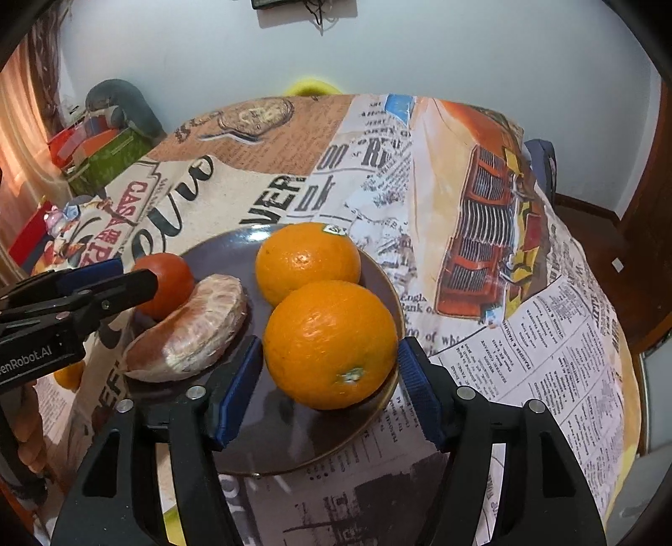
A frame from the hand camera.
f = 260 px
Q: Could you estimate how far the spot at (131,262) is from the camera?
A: 223 millimeters
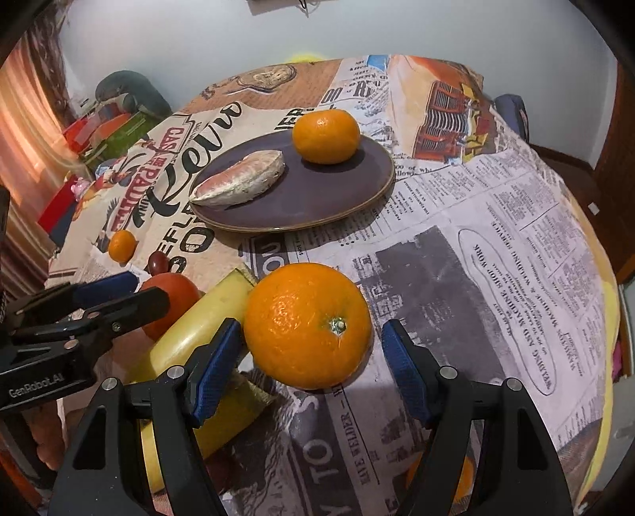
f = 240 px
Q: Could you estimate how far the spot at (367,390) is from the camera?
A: 116 millimeters
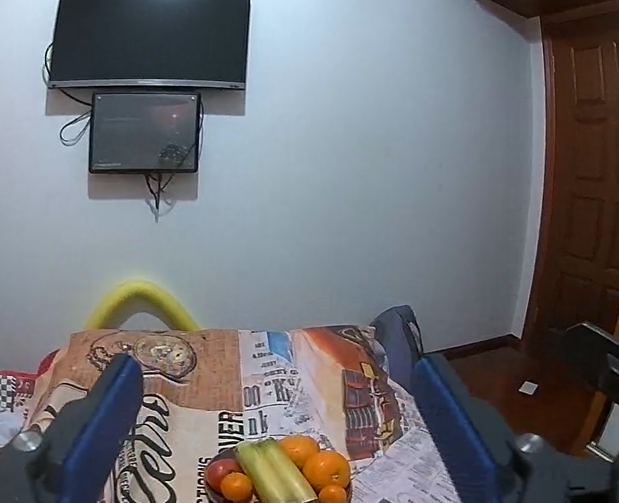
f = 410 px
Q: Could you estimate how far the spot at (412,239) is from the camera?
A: 1872 millimeters
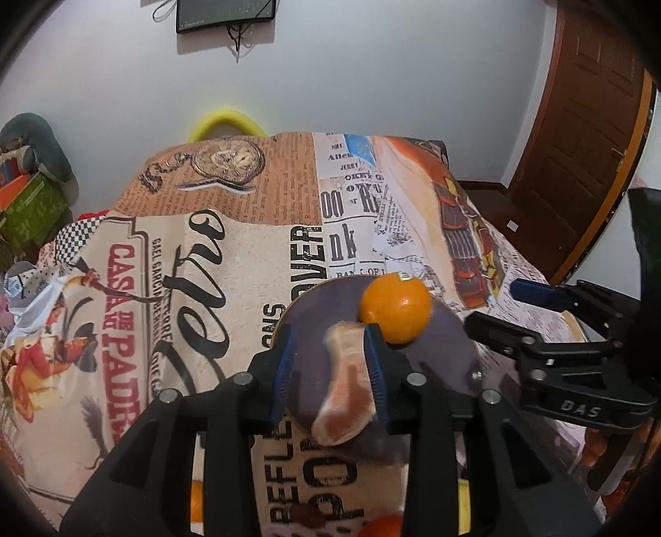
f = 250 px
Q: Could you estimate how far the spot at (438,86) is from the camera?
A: 1058 millimeters
